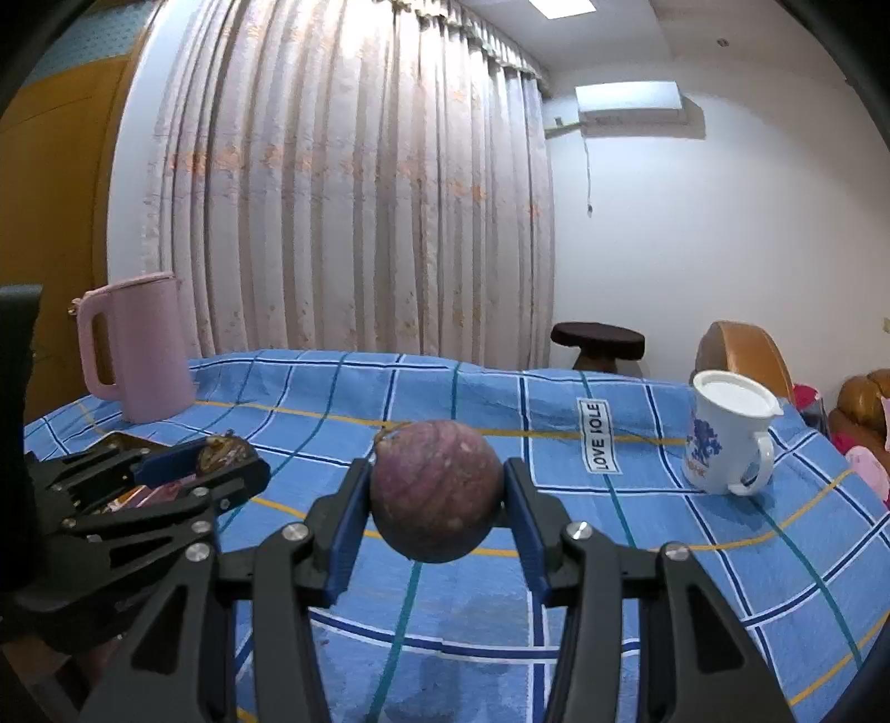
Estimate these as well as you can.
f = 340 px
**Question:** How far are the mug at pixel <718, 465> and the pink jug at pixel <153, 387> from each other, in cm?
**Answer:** around 69.5 centimeters

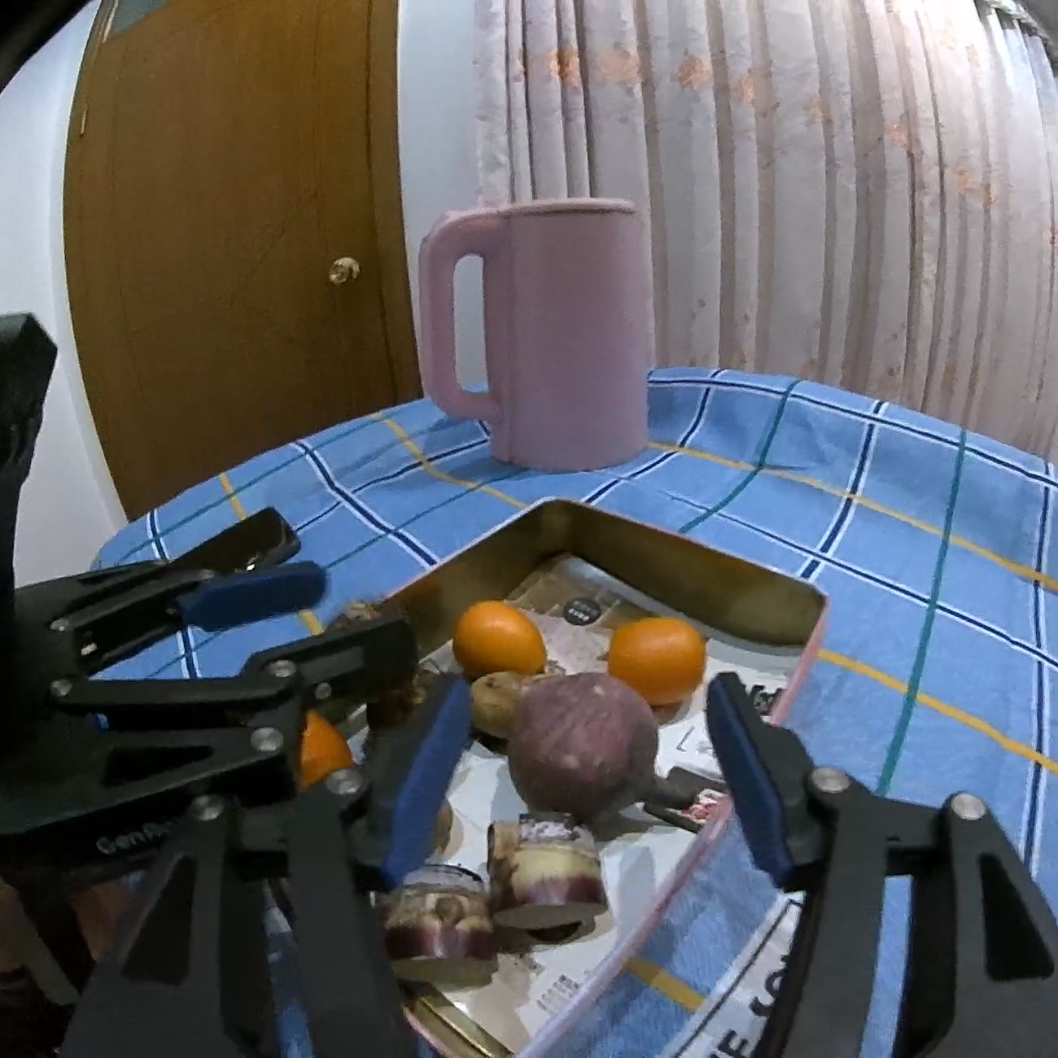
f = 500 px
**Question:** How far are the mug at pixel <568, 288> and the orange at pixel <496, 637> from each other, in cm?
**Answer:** around 26.1 centimeters

